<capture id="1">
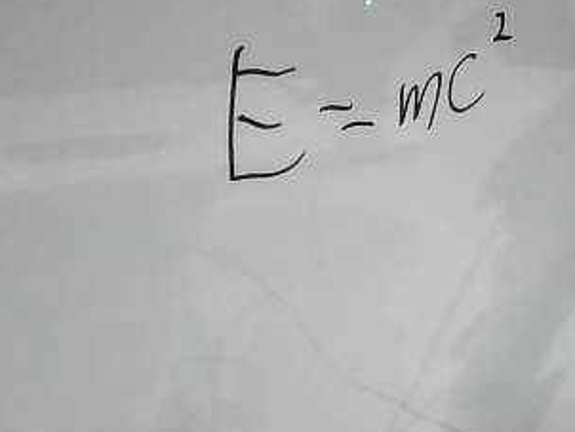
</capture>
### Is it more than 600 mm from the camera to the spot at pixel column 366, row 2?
No.

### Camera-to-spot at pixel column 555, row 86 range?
About 393 mm.

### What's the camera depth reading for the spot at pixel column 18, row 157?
About 276 mm.

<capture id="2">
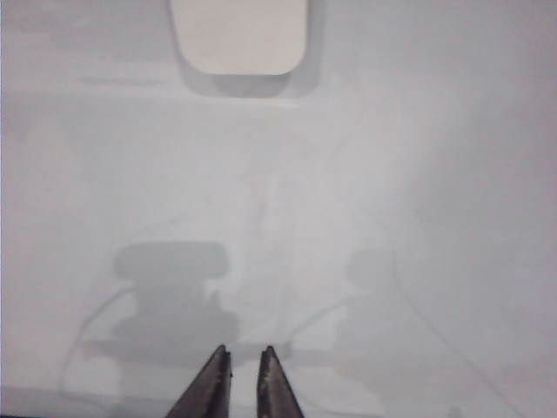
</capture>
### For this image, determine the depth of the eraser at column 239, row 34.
About 188 mm.

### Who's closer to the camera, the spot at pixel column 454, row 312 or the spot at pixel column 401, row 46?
The spot at pixel column 401, row 46.

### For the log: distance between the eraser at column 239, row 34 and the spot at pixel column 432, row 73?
About 101 mm.

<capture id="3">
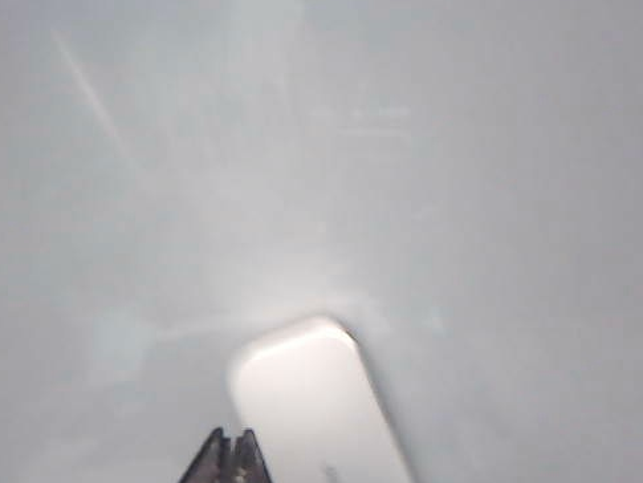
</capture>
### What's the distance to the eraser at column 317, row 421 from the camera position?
About 282 mm.

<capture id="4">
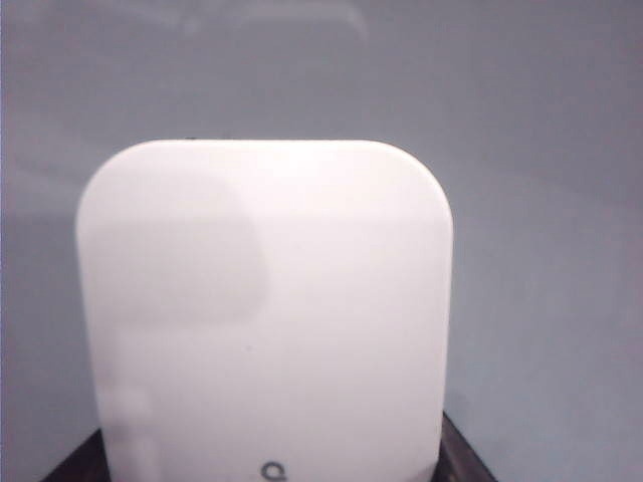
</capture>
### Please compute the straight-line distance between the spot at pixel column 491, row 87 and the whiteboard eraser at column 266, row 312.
About 149 mm.

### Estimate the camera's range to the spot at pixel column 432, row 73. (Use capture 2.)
About 206 mm.

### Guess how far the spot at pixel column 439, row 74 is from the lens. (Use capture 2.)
About 206 mm.

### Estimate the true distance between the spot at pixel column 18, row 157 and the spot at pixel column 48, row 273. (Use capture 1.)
About 46 mm.

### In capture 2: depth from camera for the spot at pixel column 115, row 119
About 227 mm.

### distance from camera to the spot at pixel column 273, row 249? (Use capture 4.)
About 74 mm.

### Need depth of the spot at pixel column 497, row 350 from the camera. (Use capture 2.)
About 251 mm.

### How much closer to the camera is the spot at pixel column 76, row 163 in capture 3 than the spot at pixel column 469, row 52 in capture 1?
50 mm.

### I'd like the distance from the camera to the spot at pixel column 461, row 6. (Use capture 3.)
About 282 mm.

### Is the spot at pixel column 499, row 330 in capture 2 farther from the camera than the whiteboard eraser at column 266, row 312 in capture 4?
Yes.

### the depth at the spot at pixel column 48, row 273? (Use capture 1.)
About 303 mm.

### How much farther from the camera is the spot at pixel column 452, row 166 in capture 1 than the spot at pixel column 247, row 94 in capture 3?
91 mm.

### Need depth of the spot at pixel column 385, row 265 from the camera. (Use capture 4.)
About 76 mm.

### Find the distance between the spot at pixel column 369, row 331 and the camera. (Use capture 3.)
About 294 mm.

